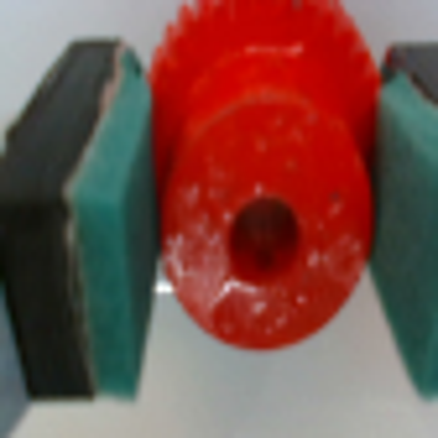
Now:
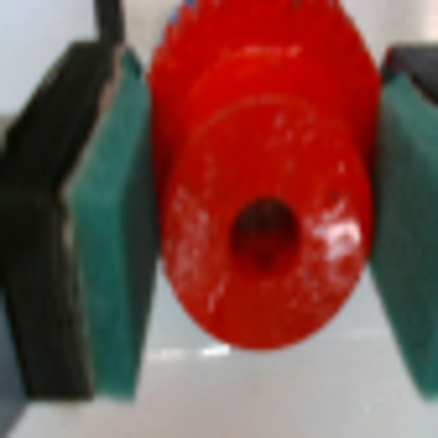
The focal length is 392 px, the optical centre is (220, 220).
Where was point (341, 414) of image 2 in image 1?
out of view
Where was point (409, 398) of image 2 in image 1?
out of view
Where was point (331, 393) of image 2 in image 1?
out of view
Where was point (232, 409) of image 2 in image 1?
out of view
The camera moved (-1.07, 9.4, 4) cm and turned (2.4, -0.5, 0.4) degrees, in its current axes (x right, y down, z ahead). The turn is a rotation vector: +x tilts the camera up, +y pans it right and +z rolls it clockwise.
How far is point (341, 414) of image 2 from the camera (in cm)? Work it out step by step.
In image 1: out of view, so can't triangulate
Depth by eye ≈ 31.9 cm
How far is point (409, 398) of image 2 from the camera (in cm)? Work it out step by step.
In image 1: out of view, so can't triangulate
Depth by eye ≈ 31.5 cm
